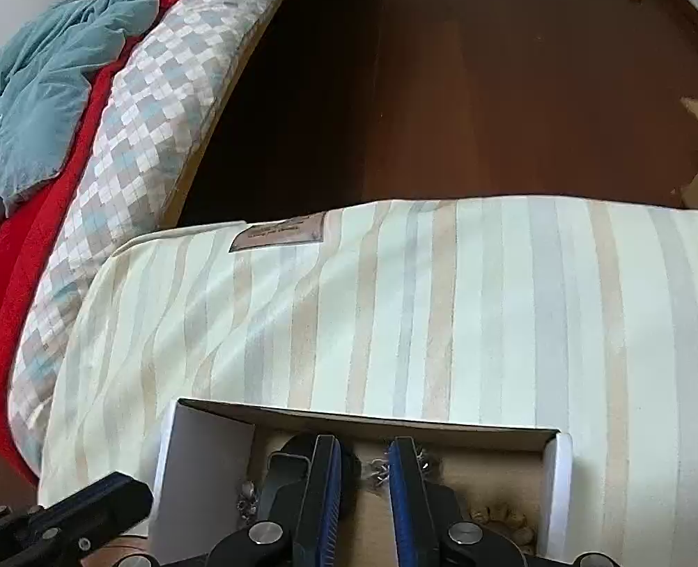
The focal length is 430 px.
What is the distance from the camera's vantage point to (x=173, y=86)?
1.787 feet

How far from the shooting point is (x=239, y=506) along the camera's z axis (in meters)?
0.23

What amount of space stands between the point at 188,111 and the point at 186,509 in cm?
51.1

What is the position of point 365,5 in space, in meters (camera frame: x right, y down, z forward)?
(0.050, -1.048, 1.369)

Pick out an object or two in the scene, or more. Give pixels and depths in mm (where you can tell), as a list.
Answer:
- bed [88,111]: 534 mm
- wooden bead bracelet [499,519]
- silver chain [377,470]
- striped cloth [506,313]: 222 mm
- open cardboard box [560,480]: 118 mm

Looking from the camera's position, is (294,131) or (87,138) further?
(294,131)

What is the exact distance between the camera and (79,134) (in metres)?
0.51

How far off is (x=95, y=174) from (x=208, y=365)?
0.37m

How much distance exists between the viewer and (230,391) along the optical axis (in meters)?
0.26

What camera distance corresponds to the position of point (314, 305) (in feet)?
0.87

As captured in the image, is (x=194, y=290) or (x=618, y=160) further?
(x=618, y=160)

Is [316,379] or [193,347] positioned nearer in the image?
[316,379]

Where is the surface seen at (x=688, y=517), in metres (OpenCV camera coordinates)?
(0.165, 0.106, 0.135)

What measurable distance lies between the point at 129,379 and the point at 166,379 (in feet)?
0.14

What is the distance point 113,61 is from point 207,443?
0.70 metres

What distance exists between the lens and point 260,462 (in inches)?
9.35

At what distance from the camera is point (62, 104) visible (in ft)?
1.66

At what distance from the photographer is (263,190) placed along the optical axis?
105.9cm
